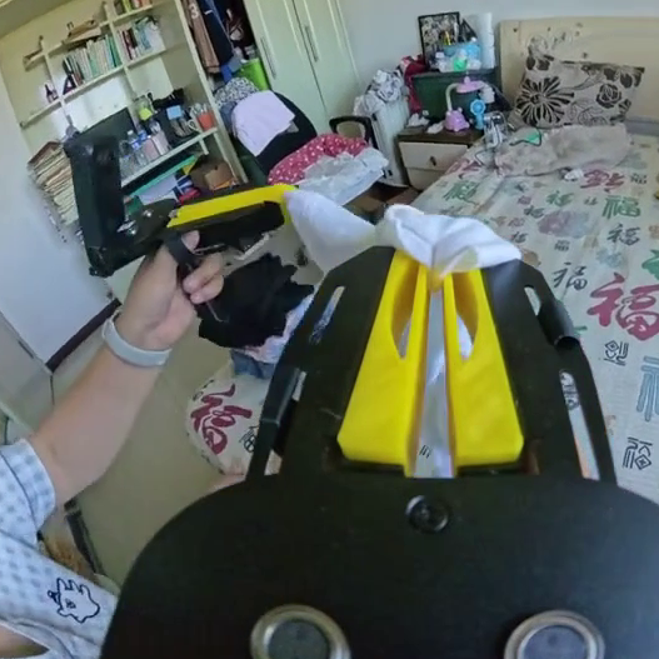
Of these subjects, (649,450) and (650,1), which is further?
(650,1)

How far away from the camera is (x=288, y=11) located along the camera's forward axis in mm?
1756

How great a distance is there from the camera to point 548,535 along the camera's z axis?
0.141 ft

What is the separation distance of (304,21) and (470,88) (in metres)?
1.43

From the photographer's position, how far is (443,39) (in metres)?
1.46

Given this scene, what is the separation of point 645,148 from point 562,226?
740 millimetres

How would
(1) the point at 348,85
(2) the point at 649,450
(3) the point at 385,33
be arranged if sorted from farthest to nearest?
(1) the point at 348,85
(3) the point at 385,33
(2) the point at 649,450

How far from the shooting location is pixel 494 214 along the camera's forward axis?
1044mm

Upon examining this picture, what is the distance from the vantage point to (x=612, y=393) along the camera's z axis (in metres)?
0.54

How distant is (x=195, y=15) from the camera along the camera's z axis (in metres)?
1.50

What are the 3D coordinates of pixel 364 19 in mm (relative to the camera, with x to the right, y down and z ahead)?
(99, -2150, 1849)

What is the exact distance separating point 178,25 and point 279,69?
0.74 meters

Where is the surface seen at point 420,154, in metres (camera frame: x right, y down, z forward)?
(0.472, -0.958, 1.716)

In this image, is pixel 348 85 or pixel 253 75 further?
pixel 348 85

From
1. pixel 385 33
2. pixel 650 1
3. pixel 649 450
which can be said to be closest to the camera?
pixel 649 450

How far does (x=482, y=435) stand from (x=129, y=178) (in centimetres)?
227.6

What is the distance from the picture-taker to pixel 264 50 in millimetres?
1824

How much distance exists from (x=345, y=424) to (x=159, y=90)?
9.374 ft

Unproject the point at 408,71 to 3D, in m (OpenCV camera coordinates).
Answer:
(0.375, -1.455, 1.605)

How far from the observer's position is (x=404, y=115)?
1794 millimetres

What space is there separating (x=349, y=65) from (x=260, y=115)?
123.0cm

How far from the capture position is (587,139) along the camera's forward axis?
100.8cm

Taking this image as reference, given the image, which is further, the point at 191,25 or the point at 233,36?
the point at 233,36
